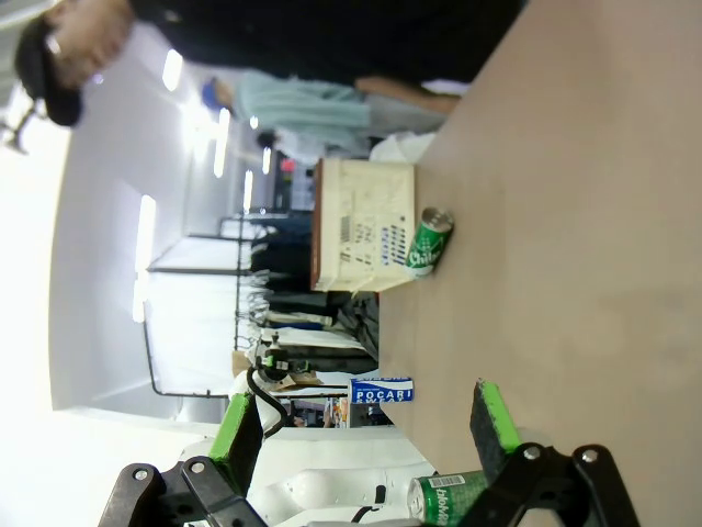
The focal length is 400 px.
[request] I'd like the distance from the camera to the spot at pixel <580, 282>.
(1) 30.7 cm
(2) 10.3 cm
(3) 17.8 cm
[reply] 1
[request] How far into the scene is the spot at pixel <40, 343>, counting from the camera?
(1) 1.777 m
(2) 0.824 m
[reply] 1
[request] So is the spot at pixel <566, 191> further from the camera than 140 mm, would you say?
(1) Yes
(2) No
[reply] 1
